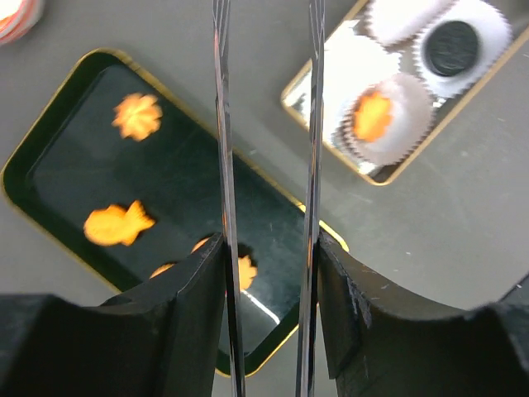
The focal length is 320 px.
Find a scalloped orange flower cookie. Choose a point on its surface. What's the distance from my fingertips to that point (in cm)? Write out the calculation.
Where the fingertips would meet: pixel (270, 240), depth ≈ 14.9 cm
Scalloped orange flower cookie: pixel (138, 115), depth ≈ 30.4 cm
Forward = object depth − fingertip depth = 30.4 − 14.9 = 15.5 cm
Right of the fingertips ≈ -12.4 cm
Down from the fingertips ≈ -9.8 cm
Straight-line distance = √(forward² + right² + down²) = √(15.5² + (-12.4)² + (-9.8)²) = 22.1 cm
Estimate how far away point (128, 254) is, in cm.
32.9
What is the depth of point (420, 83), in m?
0.286
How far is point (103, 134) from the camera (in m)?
0.316
